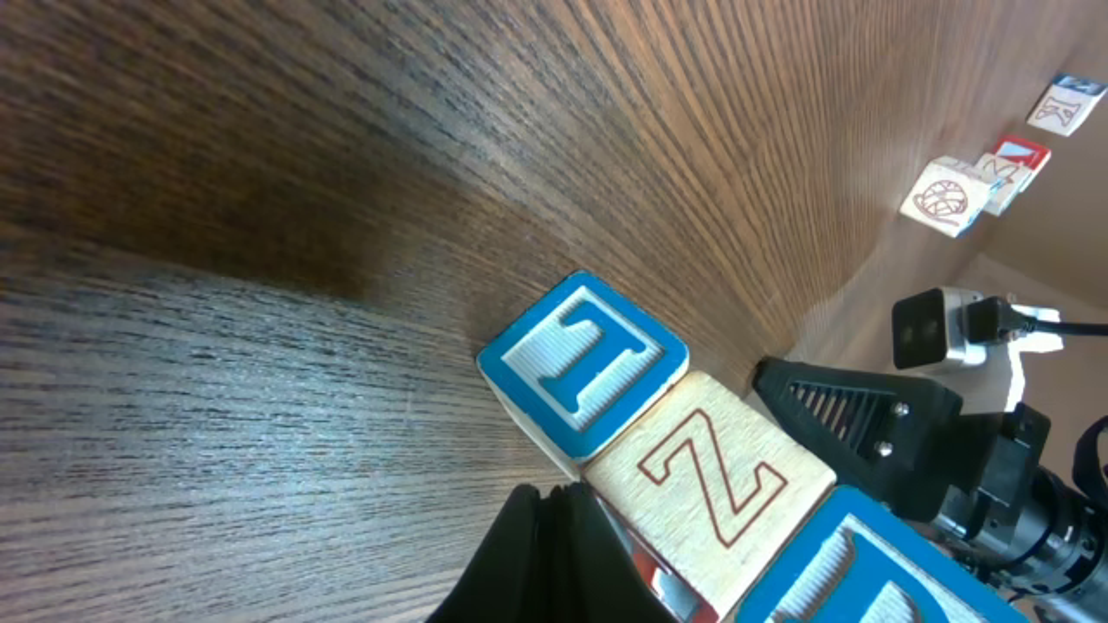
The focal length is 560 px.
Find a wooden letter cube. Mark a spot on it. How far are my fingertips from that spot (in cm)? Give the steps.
Where the fingertips would meet: pixel (549, 511), depth ≈ 9.5 cm
Wooden letter cube: pixel (714, 485), depth ≈ 8.8 cm
Ahead = object depth - fingertip depth = 8.8 - 9.5 = -0.7 cm
Right of the fingertips ≈ 2.6 cm
Down from the fingertips ≈ -0.7 cm
Total distance = √(ahead² + right² + down²) = √((-0.7)² + 2.6² + (-0.7)²) = 2.8 cm
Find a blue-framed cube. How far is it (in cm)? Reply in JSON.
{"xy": [856, 554], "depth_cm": 8.1}
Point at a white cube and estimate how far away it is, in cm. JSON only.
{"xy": [947, 198], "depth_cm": 28.2}
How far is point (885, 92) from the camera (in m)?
0.183
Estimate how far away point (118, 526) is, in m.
0.076
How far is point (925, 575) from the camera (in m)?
0.079
